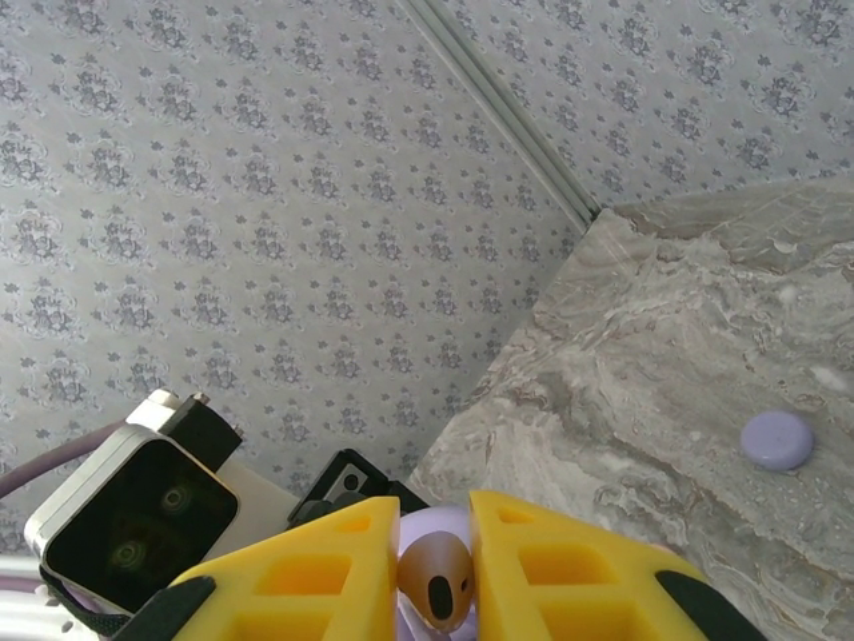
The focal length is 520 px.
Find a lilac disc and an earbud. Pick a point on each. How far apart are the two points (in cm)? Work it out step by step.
Lilac disc: at (775, 440), depth ~ 40.3 cm
Earbud: at (434, 584), depth ~ 8.8 cm
Difference in the image plane ~ 27.5 cm
Depth difference = 40.3 - 8.8 = 31.5 cm
Total distance = sqrt(difference in the image plane**2 + depth difference**2) = sqrt(27.5**2 + 31.5**2) = 41.8 cm
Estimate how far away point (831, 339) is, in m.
0.444
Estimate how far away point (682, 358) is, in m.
0.547
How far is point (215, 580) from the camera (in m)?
0.063
